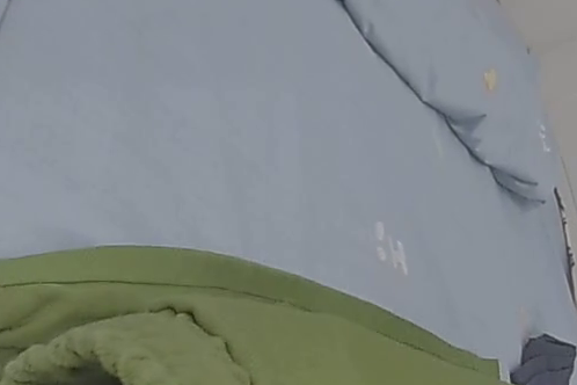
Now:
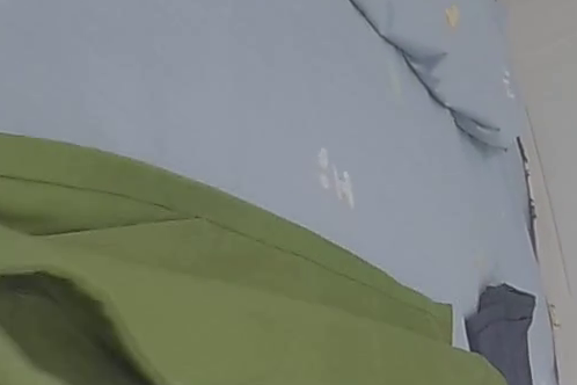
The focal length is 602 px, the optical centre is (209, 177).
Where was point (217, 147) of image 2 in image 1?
[292, 233]
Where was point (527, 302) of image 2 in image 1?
[569, 351]
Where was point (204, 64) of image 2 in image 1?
[277, 155]
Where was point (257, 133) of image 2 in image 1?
[325, 215]
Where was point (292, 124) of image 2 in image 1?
[353, 202]
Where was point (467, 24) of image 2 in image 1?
[504, 85]
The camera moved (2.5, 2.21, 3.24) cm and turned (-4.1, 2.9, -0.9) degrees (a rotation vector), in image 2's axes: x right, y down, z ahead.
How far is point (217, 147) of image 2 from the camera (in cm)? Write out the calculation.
In image 1: (292, 233)
Lens distortion: small
Without the rotation = (292, 233) rotated by (4.1, -2.9, 0.9) degrees = (260, 191)
Parallax in y = 191 - 147 = 44 px
Pixels from centre = 191 - 177 = 14 px
Depth = (focal length · move down - pixels from centre · move ahead) / parallax = (602 · 2.21 - 14 · 3.24) / 44 = (1330.42 - 45.36) / 44 = 1285.06 / 44 = 29.2 cm
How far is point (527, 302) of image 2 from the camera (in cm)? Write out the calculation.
In image 1: (569, 351)
Lens distortion: too large to triangulate
Estimated depth ≈ 64.8 cm
